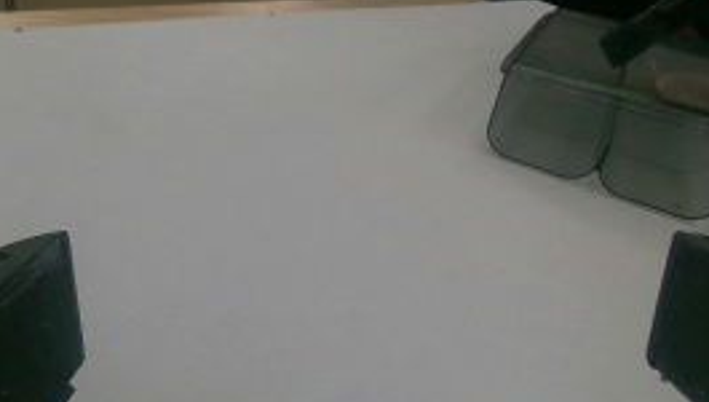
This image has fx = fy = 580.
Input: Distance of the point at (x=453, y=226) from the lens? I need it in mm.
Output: approx. 263 mm
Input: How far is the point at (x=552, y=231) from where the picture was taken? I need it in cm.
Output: approx. 27.6 cm
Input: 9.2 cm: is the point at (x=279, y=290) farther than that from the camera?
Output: yes
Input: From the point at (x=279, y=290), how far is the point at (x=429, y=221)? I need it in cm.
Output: approx. 8.8 cm
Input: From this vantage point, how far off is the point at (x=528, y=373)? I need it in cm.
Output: approx. 19.2 cm
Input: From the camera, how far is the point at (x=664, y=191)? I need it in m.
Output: approx. 0.315 m
